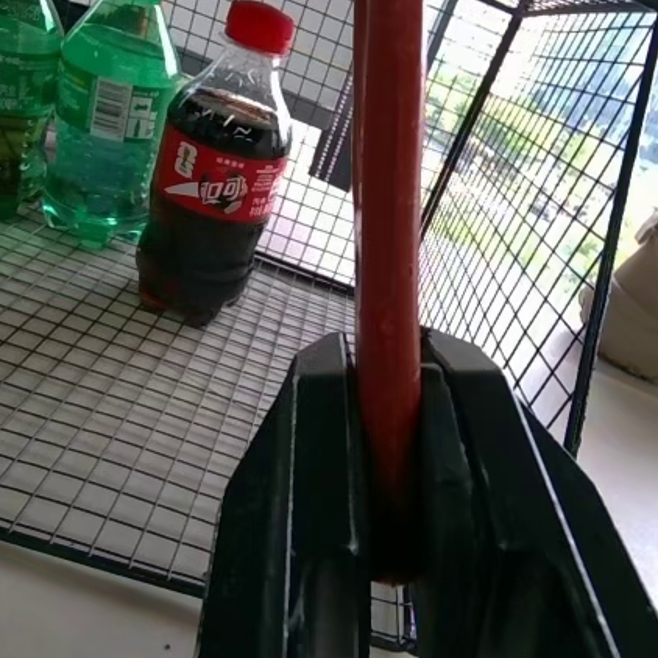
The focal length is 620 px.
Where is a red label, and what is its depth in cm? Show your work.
Location: (219, 184)
Endpoints: (158, 162), (274, 194)
Size in the image = sqrt((274 - 158)^2 + (194 - 162)^2) = 120 px
Physical size: about 5.5 cm
Depth = focal length * physical size / size in the image = 620 * 5.5 / 120 = 28.4 cm
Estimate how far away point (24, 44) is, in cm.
29.6
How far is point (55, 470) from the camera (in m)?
0.210
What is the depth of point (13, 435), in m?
0.218
